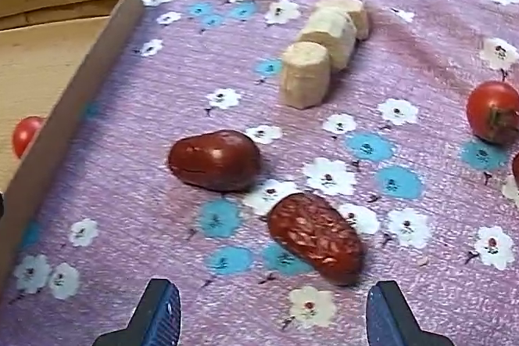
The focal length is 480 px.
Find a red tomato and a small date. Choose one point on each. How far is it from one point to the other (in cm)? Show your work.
Red tomato: at (493, 106), depth ≈ 20.8 cm
Small date: at (302, 223), depth ≈ 18.9 cm
Difference in the image plane ≈ 10.5 cm
Depth difference = 20.8 - 18.9 = 1.9 cm
Distance = √(difference in the image plane² + depth difference²) = √(10.5² + 1.9²) = 10.7 cm
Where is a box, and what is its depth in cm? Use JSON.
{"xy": [37, 50], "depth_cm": 37.1}
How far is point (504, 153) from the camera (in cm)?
21.9
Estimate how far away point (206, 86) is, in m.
0.299
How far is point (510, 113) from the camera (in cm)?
20.5
